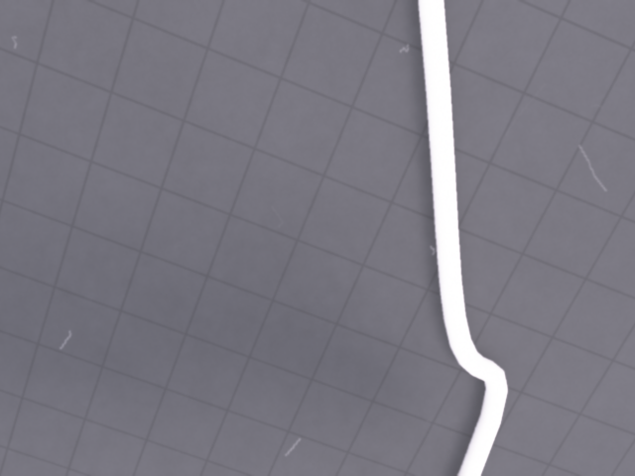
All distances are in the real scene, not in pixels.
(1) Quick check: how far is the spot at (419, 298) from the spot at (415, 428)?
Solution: About 3.8 centimetres.
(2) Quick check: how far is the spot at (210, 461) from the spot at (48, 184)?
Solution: About 8.5 centimetres.
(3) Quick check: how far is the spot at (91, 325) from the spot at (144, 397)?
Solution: About 2.4 centimetres.
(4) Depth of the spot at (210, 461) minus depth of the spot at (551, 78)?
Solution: About 3.6 centimetres.
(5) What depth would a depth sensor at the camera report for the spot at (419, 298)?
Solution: About 17.1 centimetres.
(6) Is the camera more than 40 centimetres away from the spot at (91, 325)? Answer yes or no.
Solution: No.
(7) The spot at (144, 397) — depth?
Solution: About 18.3 centimetres.
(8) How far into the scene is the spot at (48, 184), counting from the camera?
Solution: About 16.4 centimetres.
